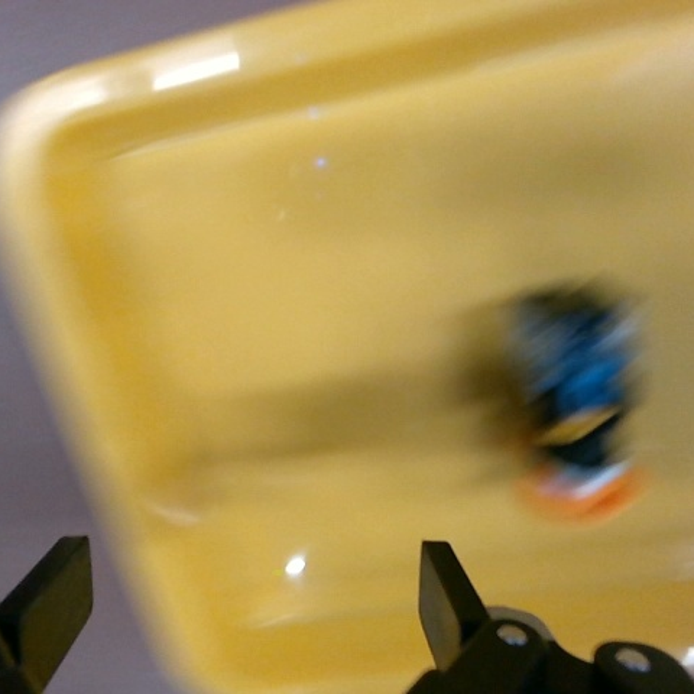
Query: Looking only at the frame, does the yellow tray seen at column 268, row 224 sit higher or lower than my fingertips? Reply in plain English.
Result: The yellow tray seen at column 268, row 224 is higher in the frame.
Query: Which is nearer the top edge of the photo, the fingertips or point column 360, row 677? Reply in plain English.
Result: The fingertips are nearer the top of the photo than point column 360, row 677.
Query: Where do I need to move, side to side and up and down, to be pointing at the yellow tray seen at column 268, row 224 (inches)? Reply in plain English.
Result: About 0.0 inches to the right and 3.9 inches up.
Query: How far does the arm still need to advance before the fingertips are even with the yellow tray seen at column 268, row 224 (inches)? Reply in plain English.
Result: The yellow tray seen at column 268, row 224: 1.9 inches.
